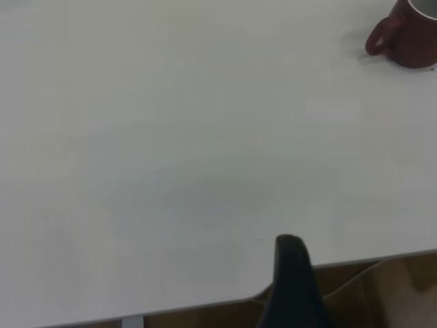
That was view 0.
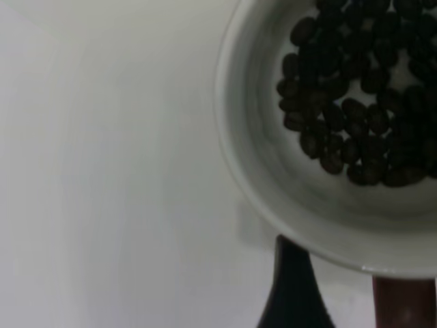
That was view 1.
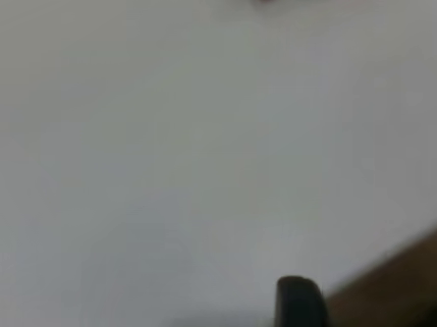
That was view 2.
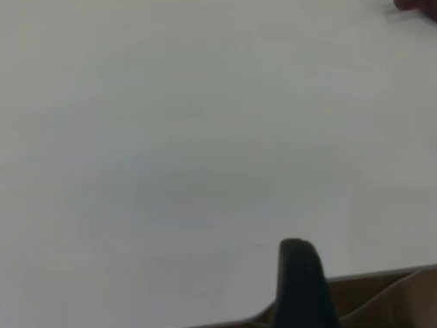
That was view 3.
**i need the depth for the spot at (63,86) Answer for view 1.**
The spot at (63,86) is at a depth of 0.237 metres.

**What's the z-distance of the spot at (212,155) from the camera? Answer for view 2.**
The camera is separated from the spot at (212,155) by 0.586 metres.

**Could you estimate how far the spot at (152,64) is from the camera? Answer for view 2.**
The spot at (152,64) has a depth from the camera of 0.605 metres.

